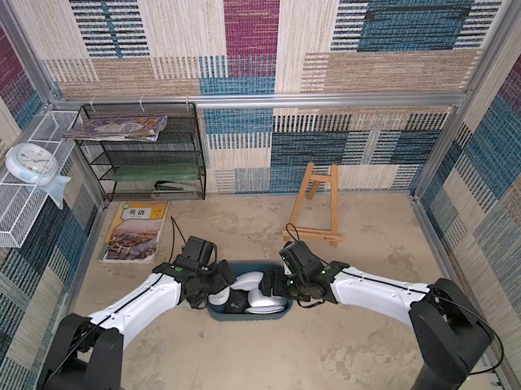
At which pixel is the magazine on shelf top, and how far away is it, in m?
(109, 128), 0.884 m
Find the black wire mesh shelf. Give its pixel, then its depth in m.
(161, 168), 1.132 m
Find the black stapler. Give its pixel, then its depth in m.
(161, 185), 1.117 m
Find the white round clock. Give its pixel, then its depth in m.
(35, 164), 0.764 m
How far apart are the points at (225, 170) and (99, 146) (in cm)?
42.2
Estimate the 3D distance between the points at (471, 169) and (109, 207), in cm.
118.7
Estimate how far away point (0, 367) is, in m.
0.753
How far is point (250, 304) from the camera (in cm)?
92.2
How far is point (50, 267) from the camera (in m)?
0.941
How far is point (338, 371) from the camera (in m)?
0.836
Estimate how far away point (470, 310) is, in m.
0.470
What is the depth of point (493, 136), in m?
0.877
